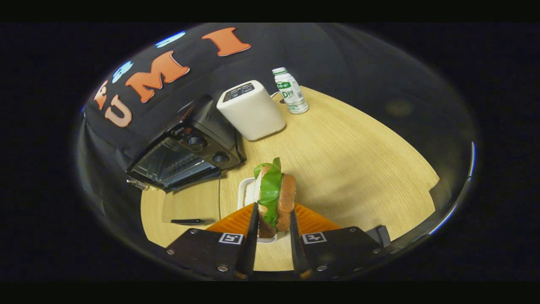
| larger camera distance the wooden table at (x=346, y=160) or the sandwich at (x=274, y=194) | The wooden table. |
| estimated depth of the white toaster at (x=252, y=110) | 29 cm. |
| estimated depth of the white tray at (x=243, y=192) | 23 cm. |
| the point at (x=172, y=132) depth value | 19 cm. |
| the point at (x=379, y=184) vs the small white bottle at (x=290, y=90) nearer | The point at (x=379, y=184). |
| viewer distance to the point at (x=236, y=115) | 29 cm. |
